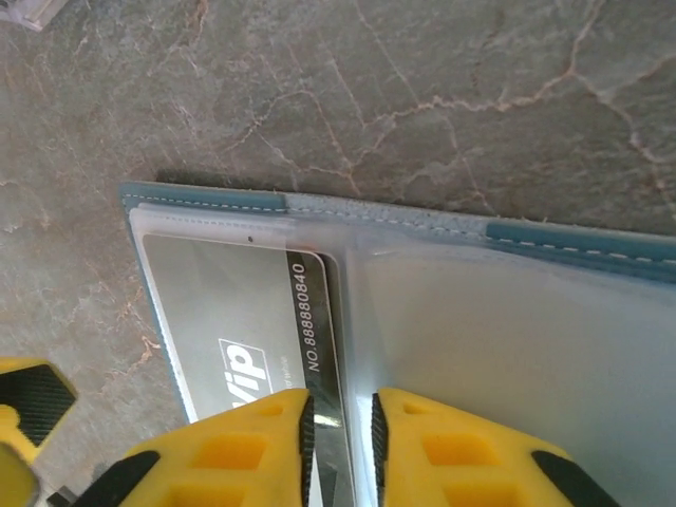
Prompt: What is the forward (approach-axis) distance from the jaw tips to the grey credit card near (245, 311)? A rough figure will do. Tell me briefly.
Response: Approximately 13 millimetres.

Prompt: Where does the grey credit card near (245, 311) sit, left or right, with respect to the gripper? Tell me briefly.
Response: Left.

